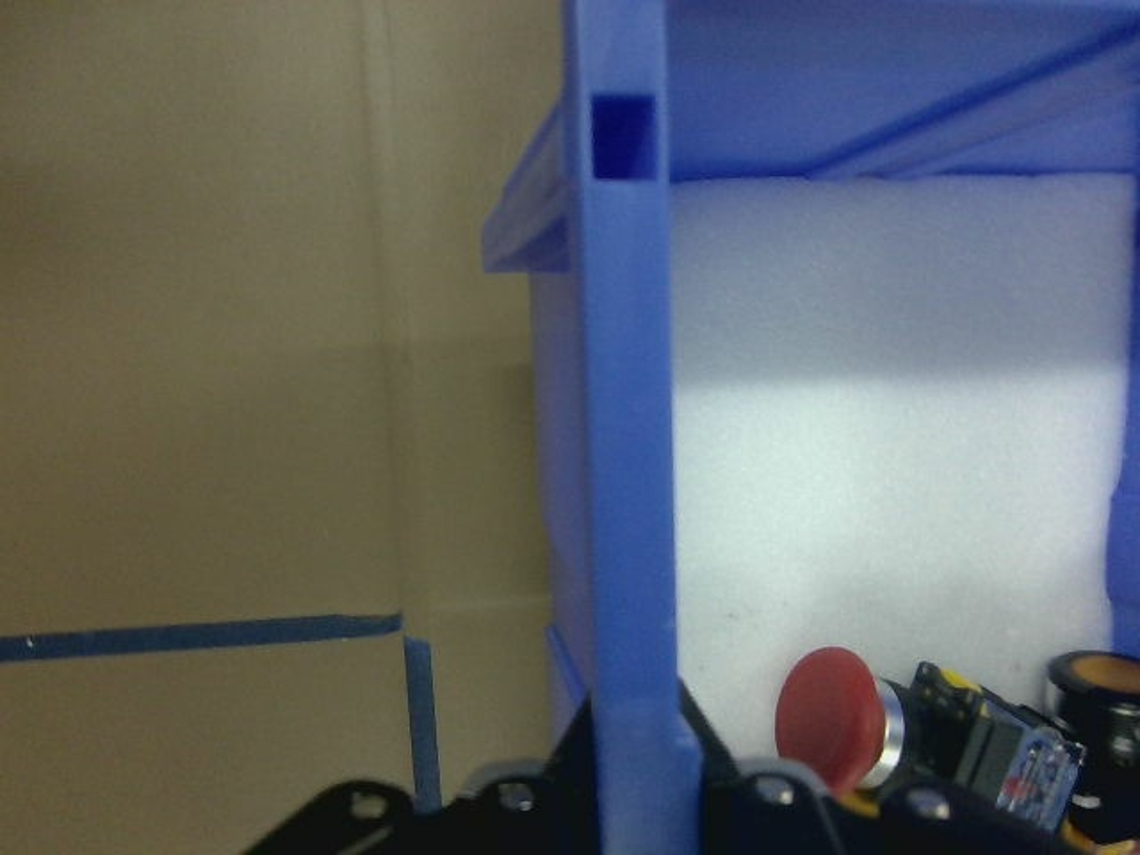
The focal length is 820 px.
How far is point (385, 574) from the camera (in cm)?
31.6
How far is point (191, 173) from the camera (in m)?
0.29
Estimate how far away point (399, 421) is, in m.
0.31
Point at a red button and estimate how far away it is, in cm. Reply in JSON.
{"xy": [836, 711], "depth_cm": 26.8}
